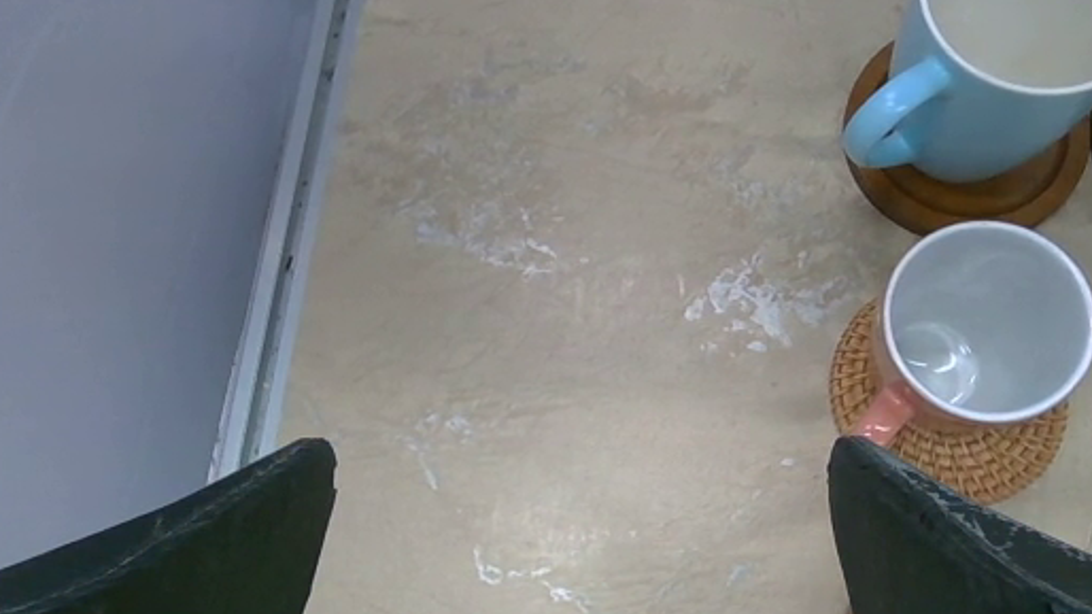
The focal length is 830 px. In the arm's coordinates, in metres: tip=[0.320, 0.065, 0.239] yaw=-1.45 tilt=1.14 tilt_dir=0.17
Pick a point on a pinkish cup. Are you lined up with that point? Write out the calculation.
Pinkish cup: at (988, 319)
Spot straight below the gripper: (654, 529)
Gap right in the image ≈ 0.137 m
Gap up in the image ≈ 0.076 m
Image right, in the arm's axes = (cos(yaw), sin(yaw)) = (cos(-1.45), sin(-1.45)) = (0.121, -0.993)
Image up, in the arm's axes = (-sin(yaw), cos(yaw)) = (0.993, 0.121)
Move = gap right × image right + gap up × image up = 0.137 × (0.121, -0.993) + 0.076 × (0.993, 0.121) = (0.092, -0.127) m
Goal = tip + move = (0.320, 0.065) + (0.092, -0.127) = (0.412, -0.062) m
Distance to move = √(0.092² + (-0.127)²) = 0.157 m
Lined up (within 0.02 m)? 0.157 ≥ 0.02, so no
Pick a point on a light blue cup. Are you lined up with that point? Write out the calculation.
Light blue cup: at (1035, 3)
Spot straight below the gripper: (654, 529)
Gap right in the image ≈ 0.161 m
Gap up in the image ≈ 0.196 m
Image right, in the arm's axes = (cos(yaw), sin(yaw)) = (cos(-1.45), sin(-1.45)) = (0.121, -0.993)
Image up, in the arm's axes = (-sin(yaw), cos(yaw)) = (0.993, 0.121)
Move = gap right × image right + gap up × image up = 0.161 × (0.121, -0.993) + 0.196 × (0.993, 0.121) = (0.214, -0.136) m
Goal = tip + move = (0.320, 0.065) + (0.214, -0.136) = (0.534, -0.071) m
Distance to move = √(0.214² + (-0.136)²) = 0.254 m
Lined up (within 0.02 m)? 0.254 ≥ 0.02, so no
